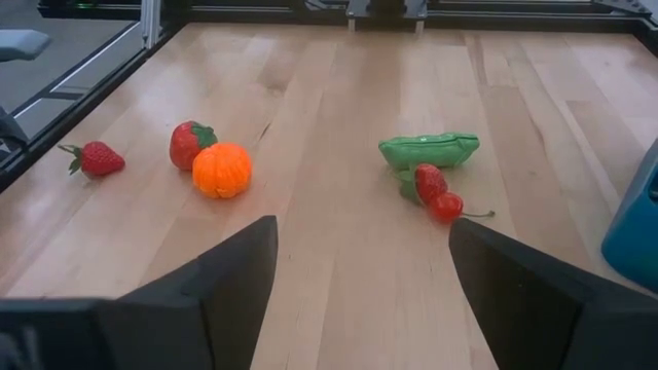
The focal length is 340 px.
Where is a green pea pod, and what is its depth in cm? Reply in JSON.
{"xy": [444, 150], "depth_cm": 30.5}
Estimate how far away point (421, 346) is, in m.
0.214
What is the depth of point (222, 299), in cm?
6.7
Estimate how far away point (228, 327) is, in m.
0.071
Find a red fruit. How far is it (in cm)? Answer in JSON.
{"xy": [192, 137], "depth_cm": 31.1}
